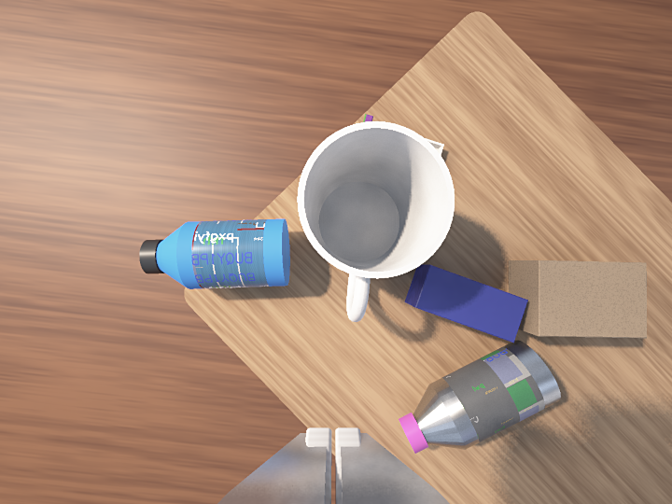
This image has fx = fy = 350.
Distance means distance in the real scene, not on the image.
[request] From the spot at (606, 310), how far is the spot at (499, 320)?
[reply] 0.087 meters
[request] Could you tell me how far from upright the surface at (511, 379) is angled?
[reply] 58°
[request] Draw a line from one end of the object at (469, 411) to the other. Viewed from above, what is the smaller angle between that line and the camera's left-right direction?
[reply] 26°
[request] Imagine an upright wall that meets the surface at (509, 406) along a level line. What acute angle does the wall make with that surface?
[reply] 87°
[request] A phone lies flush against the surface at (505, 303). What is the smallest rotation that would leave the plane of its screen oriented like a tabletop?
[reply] 0°
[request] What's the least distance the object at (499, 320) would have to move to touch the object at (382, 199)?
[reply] 0.024 meters
